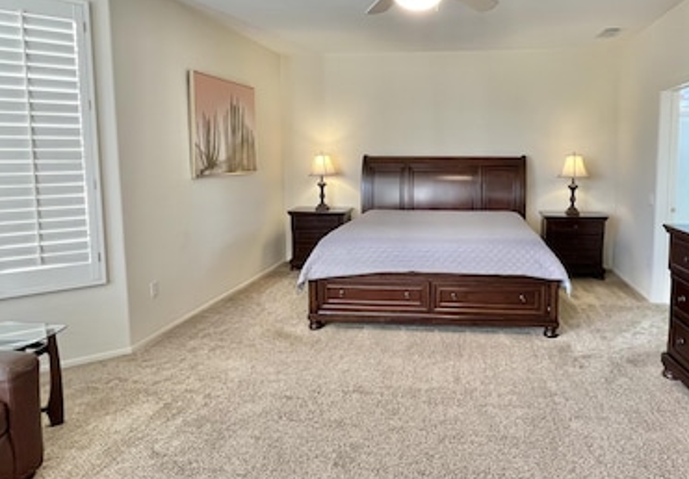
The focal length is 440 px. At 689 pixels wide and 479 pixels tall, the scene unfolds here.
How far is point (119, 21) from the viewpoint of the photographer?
130 inches

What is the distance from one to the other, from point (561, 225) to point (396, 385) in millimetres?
2980

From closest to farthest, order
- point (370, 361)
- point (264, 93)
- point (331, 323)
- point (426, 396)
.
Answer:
point (426, 396) < point (370, 361) < point (331, 323) < point (264, 93)

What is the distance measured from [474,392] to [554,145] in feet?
11.8

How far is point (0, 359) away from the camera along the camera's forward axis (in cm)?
238

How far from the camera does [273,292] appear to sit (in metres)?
5.06

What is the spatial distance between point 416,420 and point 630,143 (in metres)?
3.86

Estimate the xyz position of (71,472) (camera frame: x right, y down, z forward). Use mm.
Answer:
(-1207, 1037, 2533)

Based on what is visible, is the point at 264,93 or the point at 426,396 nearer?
the point at 426,396

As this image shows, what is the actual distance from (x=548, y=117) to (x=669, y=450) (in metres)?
3.99

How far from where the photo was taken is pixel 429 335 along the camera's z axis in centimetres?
370

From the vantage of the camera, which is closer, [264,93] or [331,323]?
[331,323]

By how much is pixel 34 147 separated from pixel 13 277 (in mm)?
852

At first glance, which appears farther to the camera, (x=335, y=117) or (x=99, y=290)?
(x=335, y=117)

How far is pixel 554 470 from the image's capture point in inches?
82.6

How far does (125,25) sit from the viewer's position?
11.0 feet

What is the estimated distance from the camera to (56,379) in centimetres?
286

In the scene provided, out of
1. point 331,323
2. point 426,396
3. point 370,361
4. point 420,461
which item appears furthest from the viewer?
point 331,323

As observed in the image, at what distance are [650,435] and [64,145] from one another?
13.2ft

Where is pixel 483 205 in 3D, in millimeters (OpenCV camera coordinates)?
(1790, -449, 5289)

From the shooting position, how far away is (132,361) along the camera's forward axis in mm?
3655

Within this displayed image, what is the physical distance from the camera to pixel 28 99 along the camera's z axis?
3182 millimetres

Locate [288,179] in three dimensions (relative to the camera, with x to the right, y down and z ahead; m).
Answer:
(-0.68, -0.87, 6.13)
